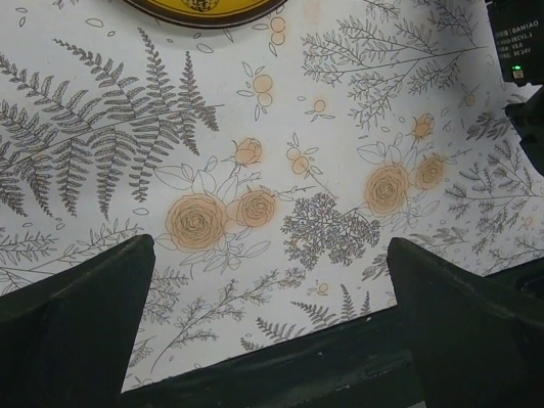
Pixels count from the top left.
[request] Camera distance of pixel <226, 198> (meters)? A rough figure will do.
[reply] 0.27 m
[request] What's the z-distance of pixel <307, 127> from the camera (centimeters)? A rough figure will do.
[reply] 27 cm
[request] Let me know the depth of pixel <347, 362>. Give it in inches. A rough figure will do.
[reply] 14 in
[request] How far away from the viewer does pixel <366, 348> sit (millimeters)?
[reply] 352 mm
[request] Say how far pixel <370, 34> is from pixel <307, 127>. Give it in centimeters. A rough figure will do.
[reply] 8 cm
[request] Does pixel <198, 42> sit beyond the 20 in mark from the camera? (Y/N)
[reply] N
